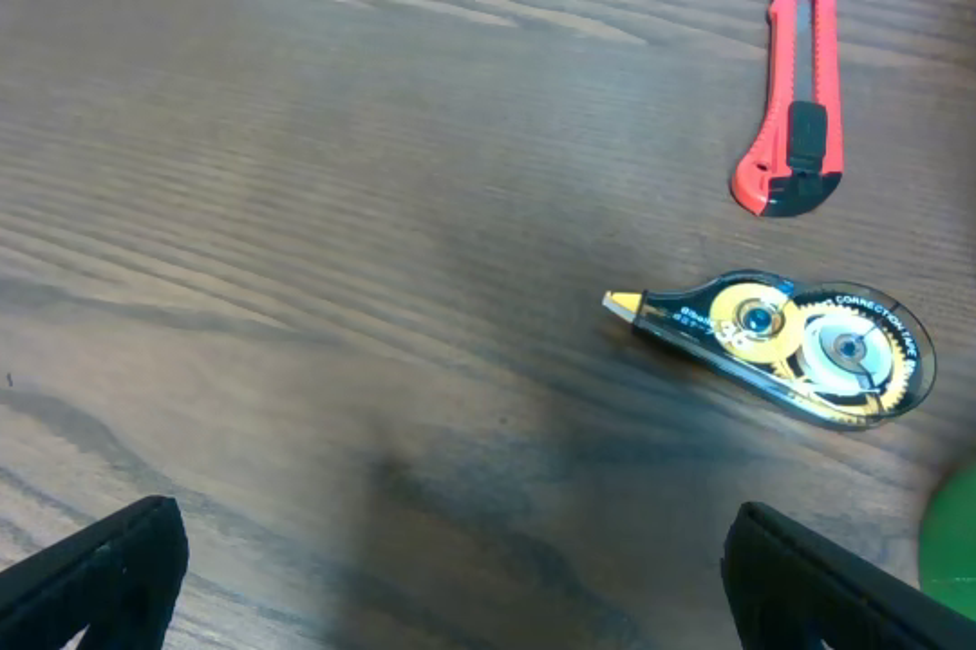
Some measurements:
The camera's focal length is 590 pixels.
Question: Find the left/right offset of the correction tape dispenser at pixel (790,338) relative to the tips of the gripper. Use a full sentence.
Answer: The side-to-side move that centers the gripper on the correction tape dispenser at pixel (790,338) is 11.8 cm right.

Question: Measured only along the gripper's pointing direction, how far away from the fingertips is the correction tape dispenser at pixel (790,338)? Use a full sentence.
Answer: Along the gripper's pointing direction, the correction tape dispenser at pixel (790,338) lies ahead of the fingertips by 10.9 cm.

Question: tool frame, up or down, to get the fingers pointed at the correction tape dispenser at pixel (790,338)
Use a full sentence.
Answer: In the gripper frame, pointing straight at the correction tape dispenser at pixel (790,338) requires the gripper to move down.

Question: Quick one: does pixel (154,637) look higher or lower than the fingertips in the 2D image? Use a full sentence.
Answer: Pixel (154,637) is lower in the 2D image.

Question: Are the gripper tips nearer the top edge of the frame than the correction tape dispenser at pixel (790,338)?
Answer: No.

